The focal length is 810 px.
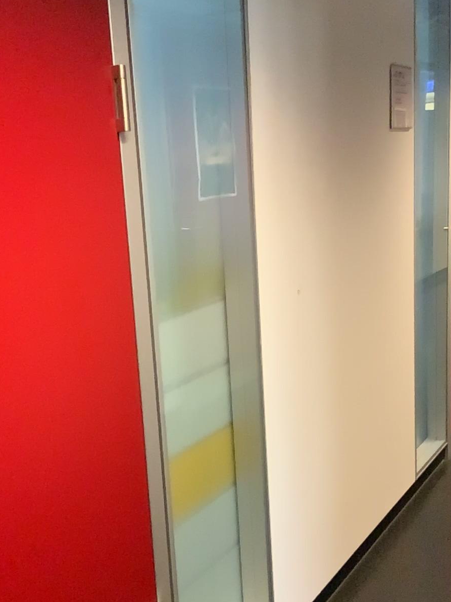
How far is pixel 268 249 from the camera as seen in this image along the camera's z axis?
214cm

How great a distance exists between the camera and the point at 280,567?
229 centimetres

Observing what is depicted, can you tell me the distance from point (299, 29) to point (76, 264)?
108 centimetres

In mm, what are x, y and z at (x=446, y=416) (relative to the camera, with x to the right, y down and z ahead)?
(1014, 526, 3676)

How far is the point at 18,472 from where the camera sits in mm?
1377

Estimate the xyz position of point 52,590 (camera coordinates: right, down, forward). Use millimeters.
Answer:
(-316, 530, 1459)

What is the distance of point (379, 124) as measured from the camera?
9.10ft

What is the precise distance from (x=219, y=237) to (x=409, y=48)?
137 centimetres

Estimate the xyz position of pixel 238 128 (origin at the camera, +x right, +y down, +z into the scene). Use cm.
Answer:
(3, -43, 201)

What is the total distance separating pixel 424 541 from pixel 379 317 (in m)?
0.85

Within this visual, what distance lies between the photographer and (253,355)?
2.16 metres

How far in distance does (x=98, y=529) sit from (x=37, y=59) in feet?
2.89

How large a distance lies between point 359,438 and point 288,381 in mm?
647

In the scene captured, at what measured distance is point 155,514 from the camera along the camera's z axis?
68.1 inches

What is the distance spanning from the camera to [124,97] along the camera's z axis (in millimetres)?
1550

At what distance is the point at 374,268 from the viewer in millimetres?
2818

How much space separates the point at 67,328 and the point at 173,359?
516mm

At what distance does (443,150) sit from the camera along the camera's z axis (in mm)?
3435
